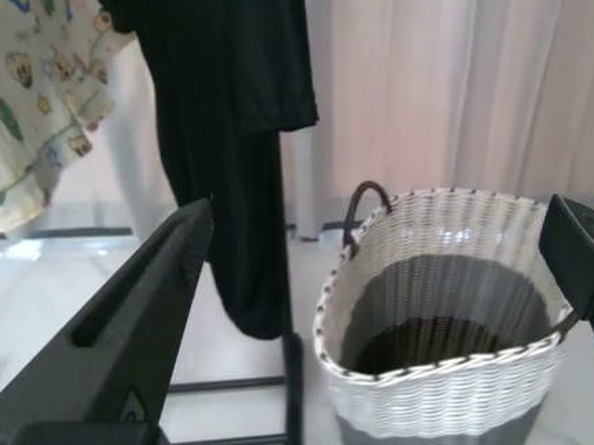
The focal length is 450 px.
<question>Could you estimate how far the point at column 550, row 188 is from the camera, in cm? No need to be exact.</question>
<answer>Around 145cm.</answer>
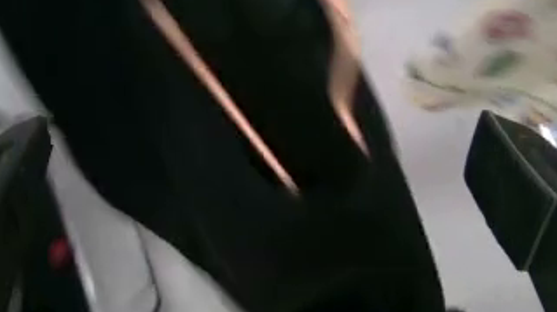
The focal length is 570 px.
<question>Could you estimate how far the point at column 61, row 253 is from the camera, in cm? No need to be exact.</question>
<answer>Around 80cm.</answer>
